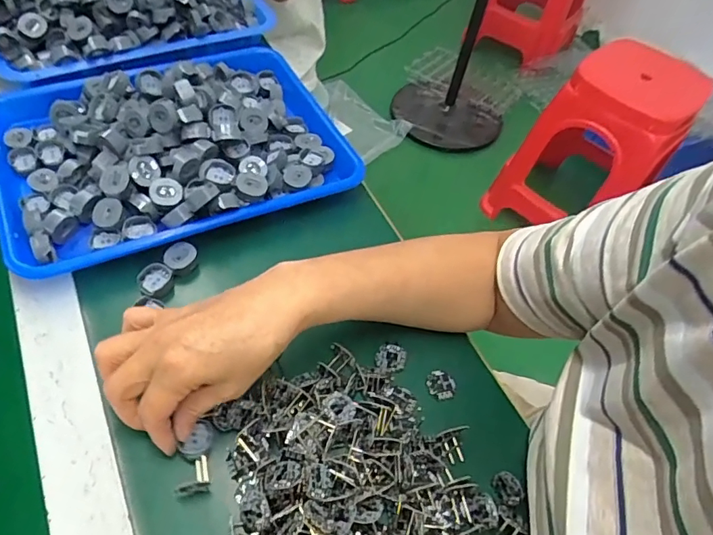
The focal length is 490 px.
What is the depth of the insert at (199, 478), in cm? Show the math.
Endpoints: (206, 455), (180, 498)
True size ~ 3.4 cm
Size in pixels = sqrt((206 - 180)**2 + (498 - 455)**2) = 50 px
Depth = focal length * true size / size in pixels = 490 * 3.4 / 50 = 33.3 cm
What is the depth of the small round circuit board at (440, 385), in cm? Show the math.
Endpoints: (440, 370), (440, 401)
True size ~ 2.5 cm
Size in pixels = 401 - 370 = 31 px
Depth = focal length * true size / size in pixels = 490 * 2.5 / 31 = 39.5 cm
